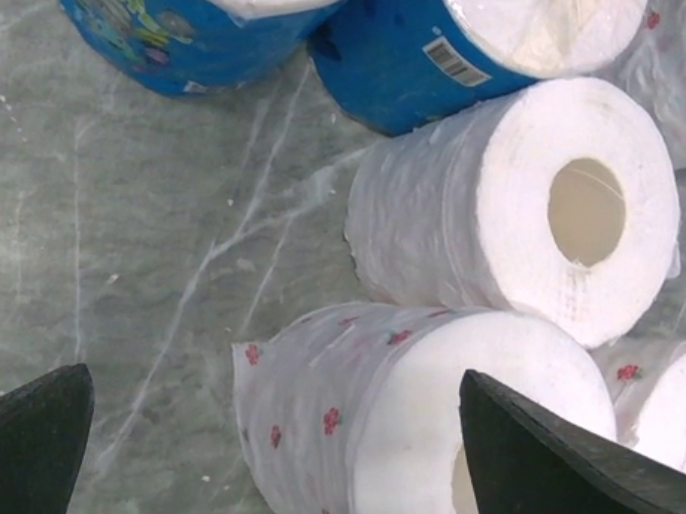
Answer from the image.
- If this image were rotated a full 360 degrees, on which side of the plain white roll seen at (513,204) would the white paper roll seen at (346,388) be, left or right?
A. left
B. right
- A.
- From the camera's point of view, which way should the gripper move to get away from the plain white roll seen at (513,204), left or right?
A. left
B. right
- A.
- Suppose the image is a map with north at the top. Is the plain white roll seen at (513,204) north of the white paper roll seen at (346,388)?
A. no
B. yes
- B.
